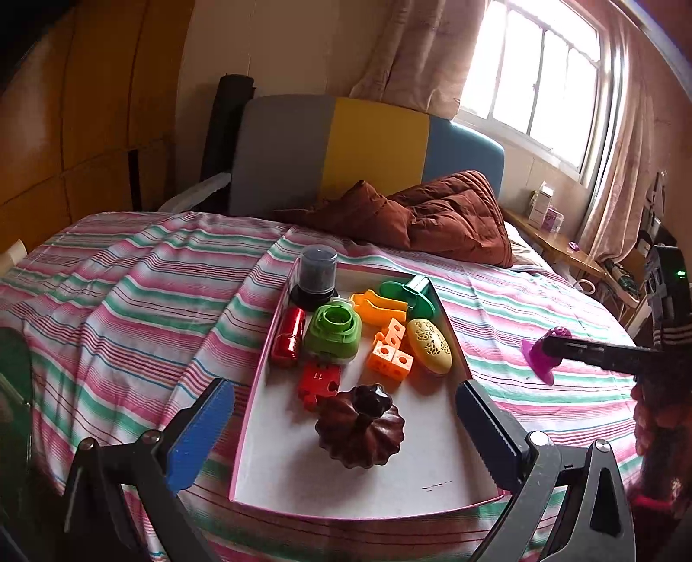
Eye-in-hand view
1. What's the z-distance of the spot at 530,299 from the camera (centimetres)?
Measured from the camera, the spot at 530,299 is 45.6 cm away.
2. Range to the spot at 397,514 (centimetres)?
Along the camera's viewing axis, the spot at 397,514 is 14.2 cm out.
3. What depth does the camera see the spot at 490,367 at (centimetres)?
In camera coordinates, the spot at 490,367 has a depth of 28.8 cm.
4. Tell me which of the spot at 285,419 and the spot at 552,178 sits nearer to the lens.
Of the spot at 285,419 and the spot at 552,178, the camera is closer to the spot at 285,419.
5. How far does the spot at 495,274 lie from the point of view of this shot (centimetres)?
From the viewpoint of this photo, the spot at 495,274 is 51.3 cm away.
